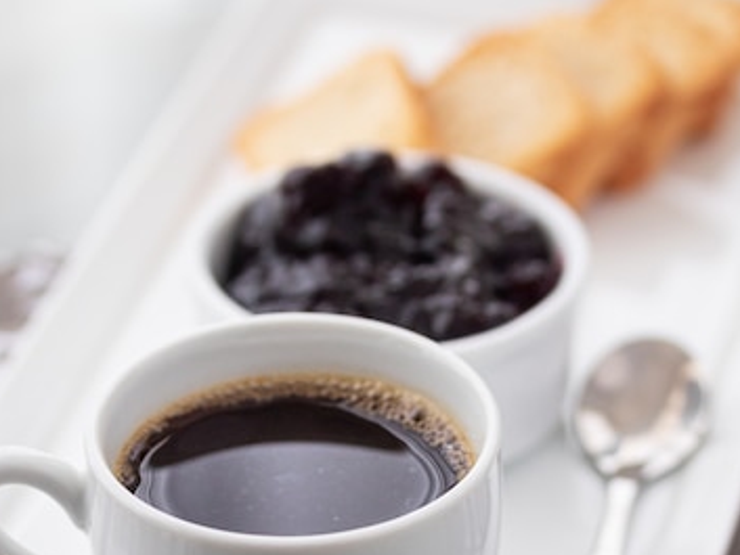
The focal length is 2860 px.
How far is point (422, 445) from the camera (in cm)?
45.2
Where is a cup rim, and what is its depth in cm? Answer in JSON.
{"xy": [300, 367], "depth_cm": 46.5}
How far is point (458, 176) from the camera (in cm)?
54.7
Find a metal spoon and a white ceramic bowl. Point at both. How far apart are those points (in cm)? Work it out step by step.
Metal spoon: pixel (627, 453), depth ≈ 51.4 cm
White ceramic bowl: pixel (491, 352), depth ≈ 50.2 cm
Offset in the image plane ≈ 3.1 cm
Depth offset = 51.4 − 50.2 = 1.2 cm
Straight-line distance = √(offset in the image plane² + depth offset²) = √(3.1² + 1.2²) = 3.3 cm
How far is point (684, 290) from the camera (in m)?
0.572
